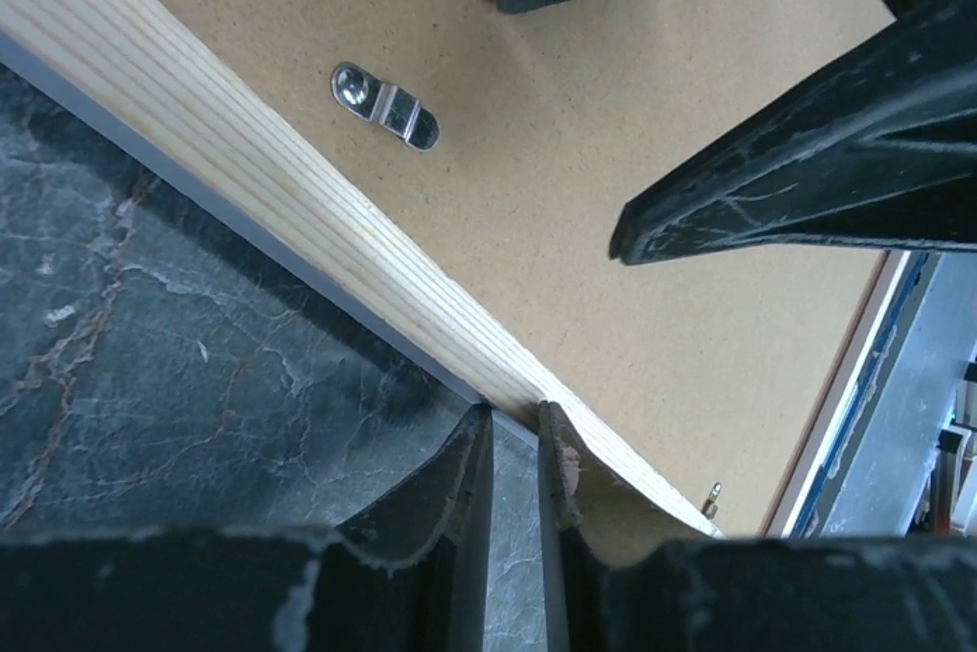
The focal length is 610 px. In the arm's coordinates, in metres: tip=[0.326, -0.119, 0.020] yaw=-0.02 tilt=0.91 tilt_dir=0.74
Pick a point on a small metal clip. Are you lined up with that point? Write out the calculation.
Small metal clip: at (368, 97)
Where the gripper would land, going straight down: (475, 398)
Gap right in the picture ≈ -0.033 m
Gap up in the picture ≈ 0.071 m
Picture right, in the arm's axes = (cos(yaw), sin(yaw)) = (cos(-0.02), sin(-0.02)) = (1.000, -0.020)
Picture up, in the arm's axes = (-sin(yaw), cos(yaw)) = (0.020, 1.000)
Move = gap right · picture right + gap up · picture up = -0.033 · (1.000, -0.020) + 0.071 · (0.020, 1.000) = (-0.032, 0.072) m
New position = tip + move = (0.326, -0.119) + (-0.032, 0.072) = (0.294, -0.047) m
Distance to move = √((-0.032)² + 0.072²) = 0.079 m
Lined up (within 0.02 m)? 0.079 ≥ 0.02, so no
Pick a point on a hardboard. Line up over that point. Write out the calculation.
Hardboard: at (579, 92)
Where the gripper would land, going straight down: (475, 398)
Gap right in the picture ≈ 0.024 m
Gap up in the picture ≈ 0.076 m
Picture right, in the arm's axes = (cos(yaw), sin(yaw)) = (cos(-0.02), sin(-0.02)) = (1.000, -0.020)
Picture up, in the arm's axes = (-sin(yaw), cos(yaw)) = (0.020, 1.000)
Move = gap right · picture right + gap up · picture up = 0.024 · (1.000, -0.020) + 0.076 · (0.020, 1.000) = (0.026, 0.076) m
New position = tip + move = (0.326, -0.119) + (0.026, 0.076) = (0.352, -0.043) m
Distance to move = √(0.026² + 0.076²) = 0.080 m
Lined up before moving (within 0.02 m)? 0.080 ≥ 0.02, so no
